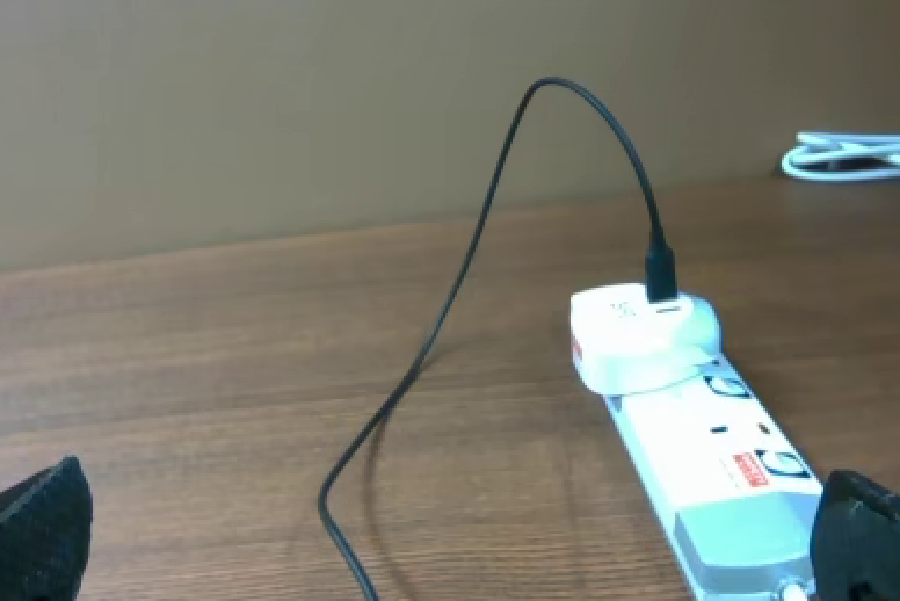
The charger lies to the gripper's right.
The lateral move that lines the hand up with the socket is 11 cm right.
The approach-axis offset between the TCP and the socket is 18 cm.
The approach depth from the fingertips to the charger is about 23 cm.
